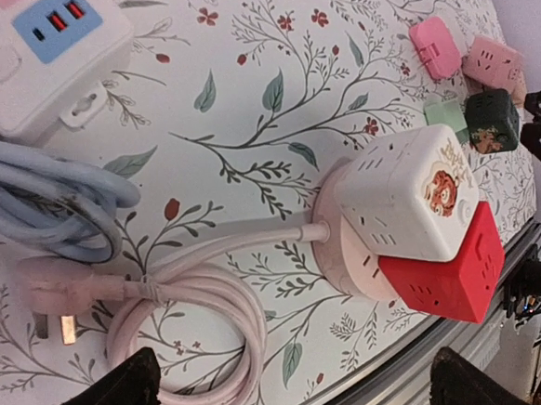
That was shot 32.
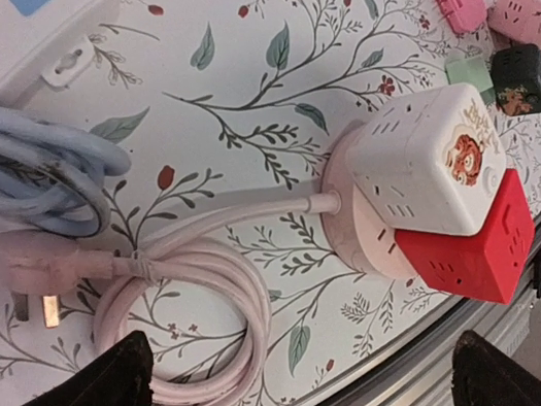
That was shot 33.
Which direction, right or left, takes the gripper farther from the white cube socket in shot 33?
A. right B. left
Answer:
B
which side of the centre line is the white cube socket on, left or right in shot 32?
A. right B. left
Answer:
A
